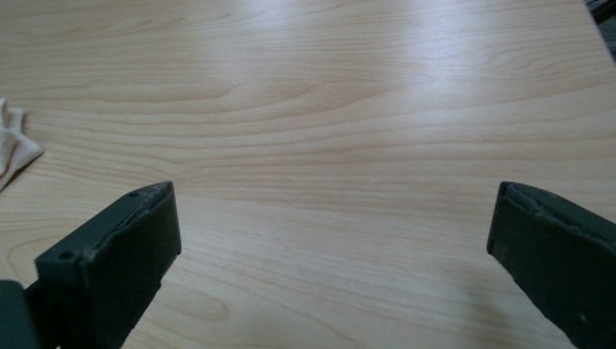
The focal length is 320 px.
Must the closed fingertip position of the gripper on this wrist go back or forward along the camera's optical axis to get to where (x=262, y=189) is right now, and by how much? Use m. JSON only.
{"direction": "forward", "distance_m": 0.036}

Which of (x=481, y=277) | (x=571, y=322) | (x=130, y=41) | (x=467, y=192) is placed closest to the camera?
(x=571, y=322)

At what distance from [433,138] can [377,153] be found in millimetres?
27

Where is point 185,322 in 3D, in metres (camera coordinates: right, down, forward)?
(-0.046, 0.055, 0.117)

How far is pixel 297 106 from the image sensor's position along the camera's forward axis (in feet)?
0.59

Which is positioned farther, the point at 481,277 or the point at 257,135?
the point at 257,135

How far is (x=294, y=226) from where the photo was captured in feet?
0.44

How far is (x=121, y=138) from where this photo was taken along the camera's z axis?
0.20 metres

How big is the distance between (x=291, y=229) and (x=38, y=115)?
227 millimetres

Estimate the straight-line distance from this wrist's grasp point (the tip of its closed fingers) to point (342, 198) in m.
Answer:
0.03

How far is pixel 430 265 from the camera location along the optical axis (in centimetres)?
11.3

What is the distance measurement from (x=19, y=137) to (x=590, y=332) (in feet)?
1.00

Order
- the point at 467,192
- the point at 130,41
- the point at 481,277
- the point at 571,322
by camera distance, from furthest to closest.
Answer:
the point at 130,41, the point at 467,192, the point at 481,277, the point at 571,322

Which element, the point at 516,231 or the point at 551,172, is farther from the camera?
the point at 551,172

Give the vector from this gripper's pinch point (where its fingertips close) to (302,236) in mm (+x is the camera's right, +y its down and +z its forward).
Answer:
(-11, 19, 17)

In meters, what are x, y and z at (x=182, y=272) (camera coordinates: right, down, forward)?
(-0.052, 0.041, 0.130)

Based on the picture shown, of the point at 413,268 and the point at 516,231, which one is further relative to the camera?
the point at 413,268

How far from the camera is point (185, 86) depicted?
21.7cm

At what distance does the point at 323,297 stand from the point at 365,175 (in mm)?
56

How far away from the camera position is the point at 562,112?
0.14 meters

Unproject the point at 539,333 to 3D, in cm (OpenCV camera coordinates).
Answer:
(7.0, 4.8, 9.4)

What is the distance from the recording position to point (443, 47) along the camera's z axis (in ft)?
0.61

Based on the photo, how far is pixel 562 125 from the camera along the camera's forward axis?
0.14 meters

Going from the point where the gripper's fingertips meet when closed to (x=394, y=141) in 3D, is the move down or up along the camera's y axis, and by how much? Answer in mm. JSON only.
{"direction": "up", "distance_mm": 22}

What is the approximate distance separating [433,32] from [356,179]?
0.399ft

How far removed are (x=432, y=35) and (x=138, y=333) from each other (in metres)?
0.22

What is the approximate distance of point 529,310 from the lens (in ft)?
0.32
